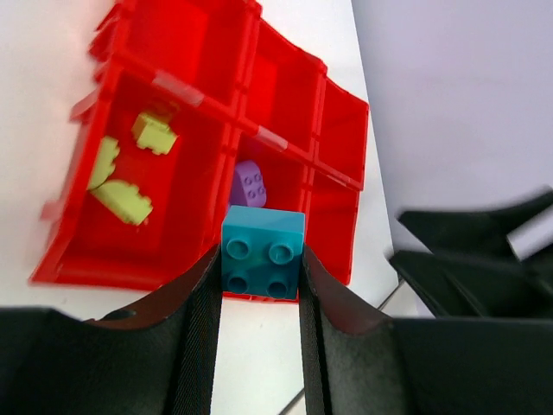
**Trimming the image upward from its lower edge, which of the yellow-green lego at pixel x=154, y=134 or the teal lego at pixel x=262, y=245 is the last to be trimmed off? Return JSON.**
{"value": "the yellow-green lego"}

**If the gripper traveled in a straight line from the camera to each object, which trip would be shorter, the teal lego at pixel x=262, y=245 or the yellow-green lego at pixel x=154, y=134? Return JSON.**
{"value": "the teal lego"}

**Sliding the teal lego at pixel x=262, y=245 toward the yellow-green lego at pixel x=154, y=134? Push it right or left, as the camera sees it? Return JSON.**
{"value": "left"}

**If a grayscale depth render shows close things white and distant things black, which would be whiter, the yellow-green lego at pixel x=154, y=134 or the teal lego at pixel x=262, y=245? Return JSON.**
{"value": "the teal lego"}

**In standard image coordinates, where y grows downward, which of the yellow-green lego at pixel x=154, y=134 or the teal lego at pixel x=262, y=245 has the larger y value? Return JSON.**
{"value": "the teal lego"}

